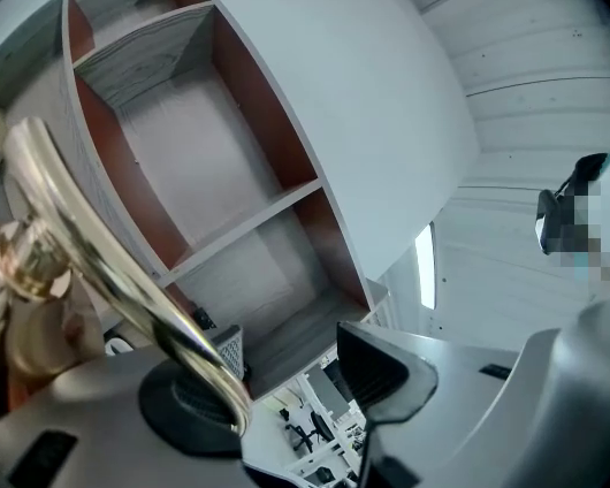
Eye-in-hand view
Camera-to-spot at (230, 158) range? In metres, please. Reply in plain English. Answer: 0.283m from the camera.
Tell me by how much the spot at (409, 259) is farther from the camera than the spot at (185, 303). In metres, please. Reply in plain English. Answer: 2.264m.
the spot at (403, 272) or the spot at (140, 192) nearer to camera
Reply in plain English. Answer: The spot at (140, 192) is nearer.
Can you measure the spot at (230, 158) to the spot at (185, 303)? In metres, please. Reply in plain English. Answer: 0.282m or so.
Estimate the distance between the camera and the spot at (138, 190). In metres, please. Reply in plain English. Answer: 0.173m.
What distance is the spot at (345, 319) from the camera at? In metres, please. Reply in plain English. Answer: Looks like 0.333m.
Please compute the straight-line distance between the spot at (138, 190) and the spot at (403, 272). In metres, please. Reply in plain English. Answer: About 3.316m, straight-line.
